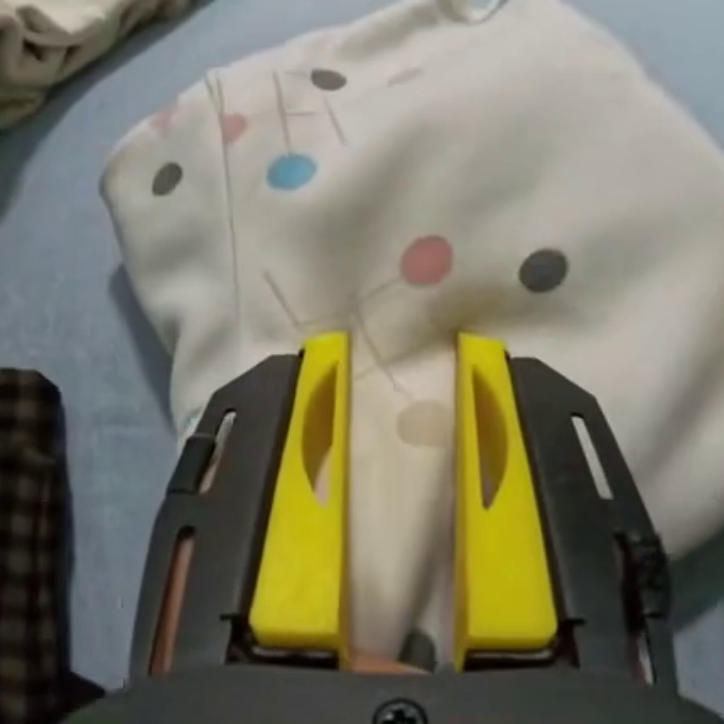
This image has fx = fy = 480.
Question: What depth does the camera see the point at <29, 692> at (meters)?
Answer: 0.140 meters

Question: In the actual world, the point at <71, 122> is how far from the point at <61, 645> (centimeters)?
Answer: 37.1 centimeters

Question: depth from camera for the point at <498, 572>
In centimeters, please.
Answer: 6.9 centimeters

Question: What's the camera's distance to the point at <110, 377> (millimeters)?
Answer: 229 millimeters

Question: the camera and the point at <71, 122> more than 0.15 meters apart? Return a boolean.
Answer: True

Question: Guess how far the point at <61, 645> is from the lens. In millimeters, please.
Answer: 175 millimeters

